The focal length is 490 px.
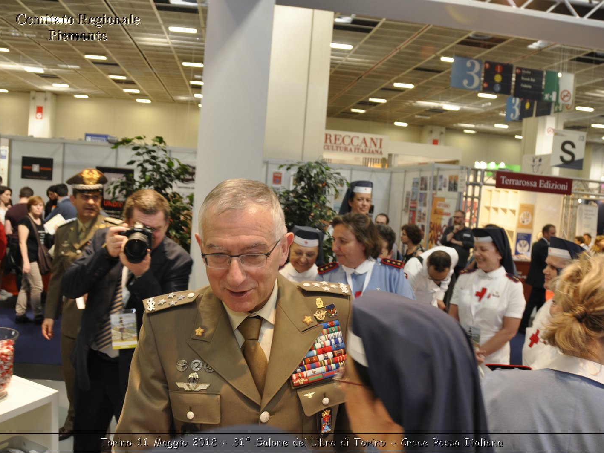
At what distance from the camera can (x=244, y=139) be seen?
12.5 feet

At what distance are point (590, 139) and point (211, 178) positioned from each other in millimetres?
22614

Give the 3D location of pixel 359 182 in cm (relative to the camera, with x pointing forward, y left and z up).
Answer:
(509, -59, 46)

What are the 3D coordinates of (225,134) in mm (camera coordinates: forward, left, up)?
(3799, 592, 717)

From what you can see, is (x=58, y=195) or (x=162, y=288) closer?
(x=162, y=288)

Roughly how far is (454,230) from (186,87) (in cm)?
1160

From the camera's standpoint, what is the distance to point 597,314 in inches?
50.7

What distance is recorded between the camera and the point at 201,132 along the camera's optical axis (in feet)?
12.7

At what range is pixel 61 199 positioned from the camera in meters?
6.74

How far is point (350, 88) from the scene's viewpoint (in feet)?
53.8

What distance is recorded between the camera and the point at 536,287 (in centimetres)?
780

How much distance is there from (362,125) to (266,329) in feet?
70.9

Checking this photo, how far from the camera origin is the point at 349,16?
995 centimetres

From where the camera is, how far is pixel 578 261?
4.86ft

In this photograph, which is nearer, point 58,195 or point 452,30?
point 58,195

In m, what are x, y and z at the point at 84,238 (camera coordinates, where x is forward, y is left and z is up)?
(3.76, 1.67, -0.09)

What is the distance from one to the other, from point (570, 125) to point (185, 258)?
802 inches

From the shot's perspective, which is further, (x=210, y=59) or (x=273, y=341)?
(x=210, y=59)

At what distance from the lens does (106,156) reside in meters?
10.3

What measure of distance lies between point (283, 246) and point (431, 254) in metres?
3.18

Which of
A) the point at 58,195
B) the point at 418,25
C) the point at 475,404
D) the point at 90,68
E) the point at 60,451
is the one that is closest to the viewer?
the point at 475,404

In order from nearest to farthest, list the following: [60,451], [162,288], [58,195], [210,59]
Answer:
[162,288] → [60,451] → [210,59] → [58,195]

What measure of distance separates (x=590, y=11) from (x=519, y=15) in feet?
3.24
